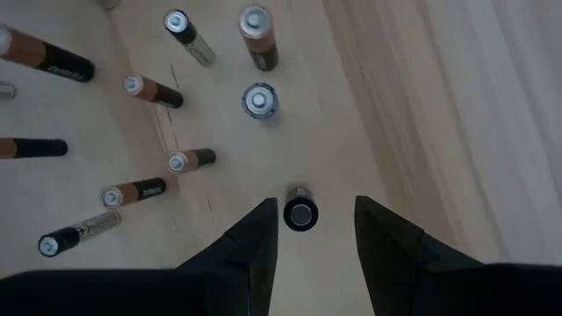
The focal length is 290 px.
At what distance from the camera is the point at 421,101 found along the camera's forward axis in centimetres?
15.5

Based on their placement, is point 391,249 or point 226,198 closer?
point 391,249

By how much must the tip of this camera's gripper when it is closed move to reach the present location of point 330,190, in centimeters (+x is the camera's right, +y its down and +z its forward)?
(1.6, -0.1, 5.0)

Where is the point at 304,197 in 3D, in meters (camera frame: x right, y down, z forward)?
(0.008, 0.015, 0.111)

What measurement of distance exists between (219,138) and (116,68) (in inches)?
2.79

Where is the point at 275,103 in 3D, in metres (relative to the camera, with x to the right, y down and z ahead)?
(-0.003, -0.022, 0.111)

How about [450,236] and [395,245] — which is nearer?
[395,245]

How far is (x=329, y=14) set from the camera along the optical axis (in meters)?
0.155

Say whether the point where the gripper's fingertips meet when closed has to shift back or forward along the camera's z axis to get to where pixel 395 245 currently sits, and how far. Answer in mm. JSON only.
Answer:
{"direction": "back", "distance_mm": 40}

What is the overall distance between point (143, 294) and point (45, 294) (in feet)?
0.042

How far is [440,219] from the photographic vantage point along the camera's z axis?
0.158m

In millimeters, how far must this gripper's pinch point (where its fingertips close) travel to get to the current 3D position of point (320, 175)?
52

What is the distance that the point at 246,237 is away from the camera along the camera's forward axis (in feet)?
0.237

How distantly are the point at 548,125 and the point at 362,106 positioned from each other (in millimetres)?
101

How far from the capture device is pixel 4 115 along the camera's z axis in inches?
6.46

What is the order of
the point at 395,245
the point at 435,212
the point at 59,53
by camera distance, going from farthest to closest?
1. the point at 435,212
2. the point at 59,53
3. the point at 395,245

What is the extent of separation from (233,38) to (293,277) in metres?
0.139

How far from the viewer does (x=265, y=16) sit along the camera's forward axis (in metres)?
0.108

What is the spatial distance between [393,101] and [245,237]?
0.121m

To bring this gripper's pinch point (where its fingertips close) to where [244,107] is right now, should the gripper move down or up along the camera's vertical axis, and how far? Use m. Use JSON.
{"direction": "up", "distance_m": 0.039}

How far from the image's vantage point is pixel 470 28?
15.3 cm

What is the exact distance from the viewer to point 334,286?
0.529 ft

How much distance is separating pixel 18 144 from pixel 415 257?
0.174 metres

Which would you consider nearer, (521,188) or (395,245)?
(395,245)

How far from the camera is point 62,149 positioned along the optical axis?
161mm

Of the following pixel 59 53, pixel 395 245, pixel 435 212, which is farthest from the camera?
pixel 435 212

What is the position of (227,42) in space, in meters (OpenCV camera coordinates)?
(-0.031, -0.065, 0.158)
